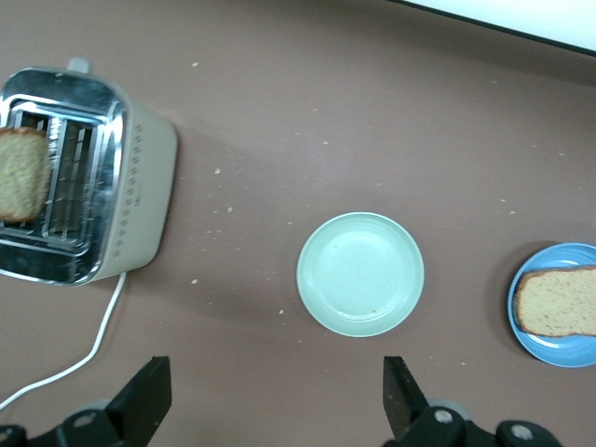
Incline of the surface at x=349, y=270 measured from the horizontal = 1 deg
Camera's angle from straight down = 2 deg
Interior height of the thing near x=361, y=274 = 0.012m
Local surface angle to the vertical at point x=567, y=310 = 88 deg
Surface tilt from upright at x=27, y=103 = 84 deg
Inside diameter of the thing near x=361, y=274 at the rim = 0.186m
